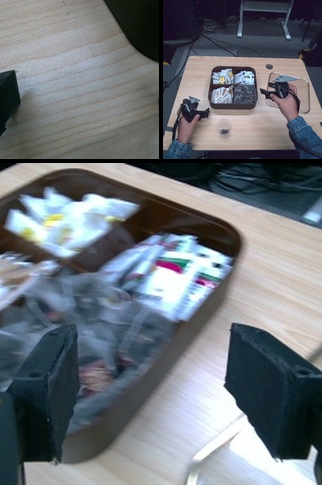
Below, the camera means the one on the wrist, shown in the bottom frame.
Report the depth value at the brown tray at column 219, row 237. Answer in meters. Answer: I'd estimate 0.293 m.
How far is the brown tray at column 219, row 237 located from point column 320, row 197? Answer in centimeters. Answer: Just about 175.3 cm.
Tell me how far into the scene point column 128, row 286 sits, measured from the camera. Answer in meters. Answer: About 0.252 m.
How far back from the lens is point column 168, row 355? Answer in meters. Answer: Around 0.223 m.
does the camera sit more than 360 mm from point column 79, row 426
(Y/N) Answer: N.
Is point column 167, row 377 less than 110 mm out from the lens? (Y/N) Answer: N.
